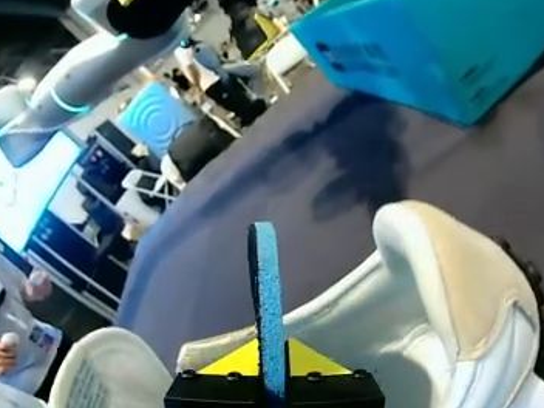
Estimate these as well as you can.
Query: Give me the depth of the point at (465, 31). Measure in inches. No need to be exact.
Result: 8 inches
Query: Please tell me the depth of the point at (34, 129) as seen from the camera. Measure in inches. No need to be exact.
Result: 19 inches
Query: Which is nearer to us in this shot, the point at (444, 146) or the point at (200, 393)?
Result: The point at (200, 393)
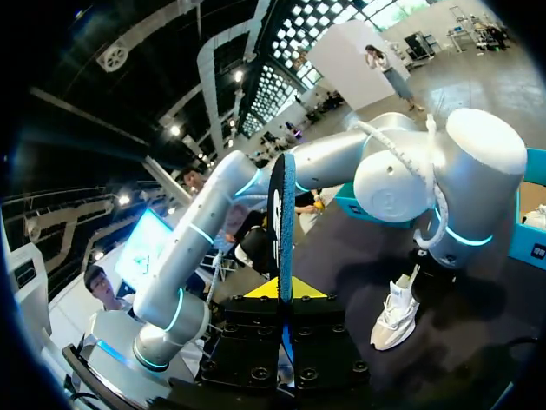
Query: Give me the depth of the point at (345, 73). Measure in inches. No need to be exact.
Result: 174 inches
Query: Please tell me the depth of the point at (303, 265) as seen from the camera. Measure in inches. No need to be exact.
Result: 35 inches
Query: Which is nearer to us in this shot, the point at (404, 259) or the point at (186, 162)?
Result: The point at (404, 259)
